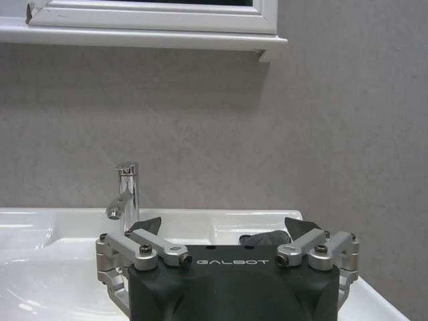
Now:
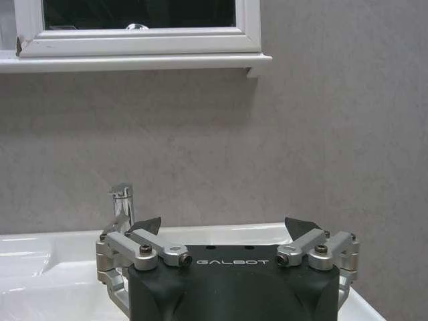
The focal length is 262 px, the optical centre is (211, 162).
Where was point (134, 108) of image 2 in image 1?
[142, 86]
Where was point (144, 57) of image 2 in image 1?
[157, 33]
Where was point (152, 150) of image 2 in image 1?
[159, 130]
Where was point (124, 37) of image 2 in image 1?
[138, 11]
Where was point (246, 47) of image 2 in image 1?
[261, 28]
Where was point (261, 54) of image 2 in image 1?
[277, 36]
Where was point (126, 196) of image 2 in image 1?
[131, 174]
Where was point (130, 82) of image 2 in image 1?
[140, 60]
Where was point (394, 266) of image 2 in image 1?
[393, 259]
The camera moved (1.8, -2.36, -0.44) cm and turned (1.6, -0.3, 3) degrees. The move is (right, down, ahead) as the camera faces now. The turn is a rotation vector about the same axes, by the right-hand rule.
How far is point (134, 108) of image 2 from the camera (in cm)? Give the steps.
Match in image 1: (142, 86)
Lens distortion: small
Corrected for the turn = (142, 86) rotated by (-1.6, 0.3, -3) degrees = (140, 98)
Disparity in y = 98 − 108 = -10 px
Pixels from centre = 98 − 162 = -64 px
Depth = (focal length × move down − pixels from centre × move ahead) / disparity = (262 × (-2.36) − (-64) × (-0.44)) / (-10) = (-618.32 − 28.16) / (-10) = -646.48 / (-10) = 64.6 cm
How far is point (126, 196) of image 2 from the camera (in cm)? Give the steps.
Match in image 1: (131, 174)
Lens distortion: small
Corrected for the turn = (131, 174) rotated by (-1.6, 0.3, -3) degrees = (133, 185)
Disparity in y = 185 − 196 = -11 px
Pixels from centre = 185 − 162 = 23 px
Depth = (focal length × move down − pixels from centre × move ahead) / disparity = (262 × (-2.36) − 23 × (-0.44)) / (-11) = (-618.32 − (-10.12)) / (-11) = -608.2 / (-11) = 55.3 cm
